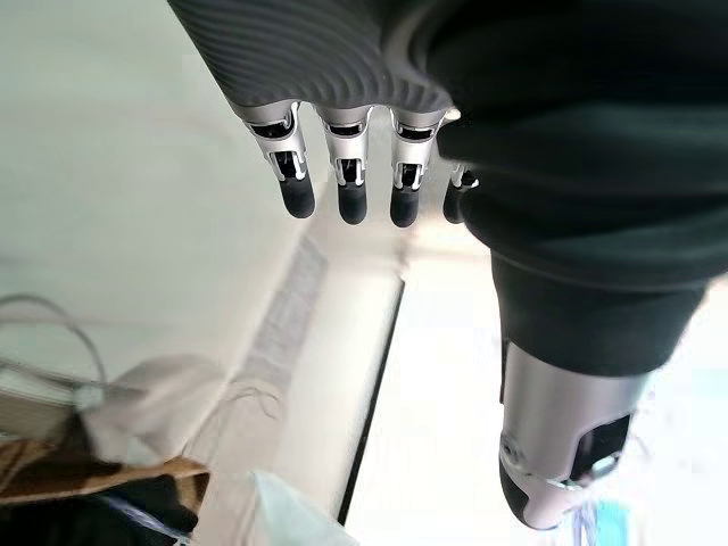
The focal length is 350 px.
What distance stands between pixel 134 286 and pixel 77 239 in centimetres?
6.2

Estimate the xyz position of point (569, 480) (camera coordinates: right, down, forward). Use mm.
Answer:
(59, 56, 107)

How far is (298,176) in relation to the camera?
148 millimetres

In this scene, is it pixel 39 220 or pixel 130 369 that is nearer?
pixel 39 220

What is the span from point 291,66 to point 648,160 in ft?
0.218

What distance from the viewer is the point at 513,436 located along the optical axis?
0.358ft

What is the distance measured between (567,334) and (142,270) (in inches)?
14.02

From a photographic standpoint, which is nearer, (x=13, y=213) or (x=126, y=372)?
(x=13, y=213)

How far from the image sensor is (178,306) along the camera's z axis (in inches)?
14.47

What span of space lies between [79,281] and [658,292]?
14.73 inches

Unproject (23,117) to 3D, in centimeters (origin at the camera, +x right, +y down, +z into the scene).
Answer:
(-22.4, -11.4, 22.4)

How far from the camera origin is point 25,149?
9.07 inches

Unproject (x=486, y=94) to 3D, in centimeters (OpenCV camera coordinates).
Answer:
(1.8, -3.2, 5.6)

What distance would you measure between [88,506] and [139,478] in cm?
8.6

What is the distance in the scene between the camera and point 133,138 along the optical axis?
0.943 feet

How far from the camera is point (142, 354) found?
369mm

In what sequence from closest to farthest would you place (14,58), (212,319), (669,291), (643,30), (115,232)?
(643,30), (669,291), (14,58), (115,232), (212,319)

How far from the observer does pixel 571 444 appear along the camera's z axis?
98 millimetres

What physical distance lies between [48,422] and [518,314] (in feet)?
1.850

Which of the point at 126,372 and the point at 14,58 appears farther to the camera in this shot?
the point at 126,372

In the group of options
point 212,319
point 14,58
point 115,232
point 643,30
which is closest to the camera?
point 643,30

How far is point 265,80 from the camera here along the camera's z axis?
0.258ft

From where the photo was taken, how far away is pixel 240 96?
0.087 meters
